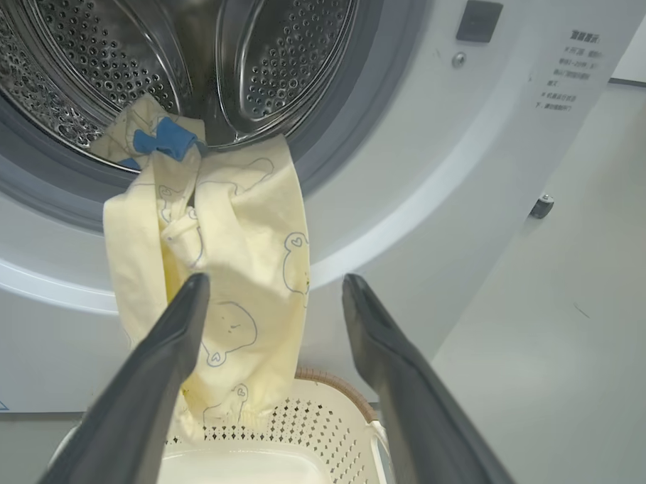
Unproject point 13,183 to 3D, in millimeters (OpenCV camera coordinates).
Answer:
(-214, -41, 213)

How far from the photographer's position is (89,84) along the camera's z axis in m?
0.477

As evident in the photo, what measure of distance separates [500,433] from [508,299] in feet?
0.997

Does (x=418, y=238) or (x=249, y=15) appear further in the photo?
(x=249, y=15)

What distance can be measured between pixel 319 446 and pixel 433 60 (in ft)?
1.434

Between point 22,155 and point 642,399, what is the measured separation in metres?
0.909

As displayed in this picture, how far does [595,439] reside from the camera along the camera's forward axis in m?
0.553

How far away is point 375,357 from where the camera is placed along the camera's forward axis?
86mm

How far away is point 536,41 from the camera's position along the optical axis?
21.8 centimetres

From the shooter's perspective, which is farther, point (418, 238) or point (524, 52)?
point (418, 238)

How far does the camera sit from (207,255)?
0.244 meters

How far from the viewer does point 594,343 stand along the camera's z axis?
0.709 m

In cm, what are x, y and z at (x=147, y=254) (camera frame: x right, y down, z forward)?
(-12.8, 1.0, 24.4)

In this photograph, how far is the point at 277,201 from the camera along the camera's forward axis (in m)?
0.263

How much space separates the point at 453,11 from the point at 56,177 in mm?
291

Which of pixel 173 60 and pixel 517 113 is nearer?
pixel 517 113

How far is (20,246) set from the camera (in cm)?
24.5

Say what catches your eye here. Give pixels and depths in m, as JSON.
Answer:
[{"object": "drum", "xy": [104, 50], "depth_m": 0.464}]
